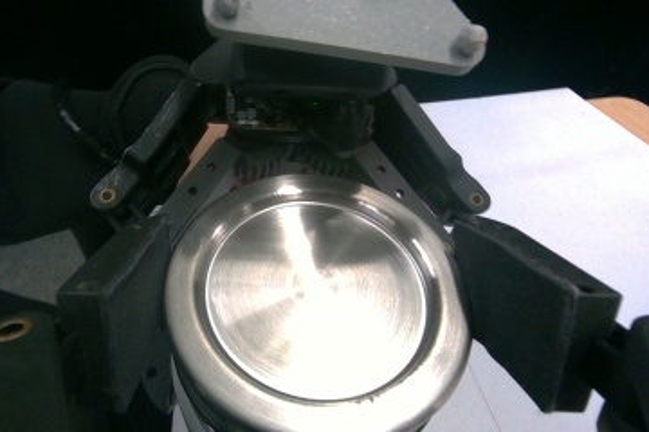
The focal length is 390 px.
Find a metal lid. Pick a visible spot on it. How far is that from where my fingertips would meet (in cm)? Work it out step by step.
Where the fingertips would meet: at (307, 238), depth ≈ 11.2 cm
Metal lid: at (316, 312), depth ≈ 8.1 cm
Forward = object depth − fingertip depth = 8.1 − 11.2 = -3.1 cm
Right of the fingertips ≈ -0.1 cm
Down from the fingertips ≈ 1.3 cm
Total distance = √(forward² + right² + down²) = √((-3.1)² + (-0.1)² + 1.3²) = 3.4 cm
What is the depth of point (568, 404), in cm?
6.9
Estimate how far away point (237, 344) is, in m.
0.08
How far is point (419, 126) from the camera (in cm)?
13.8
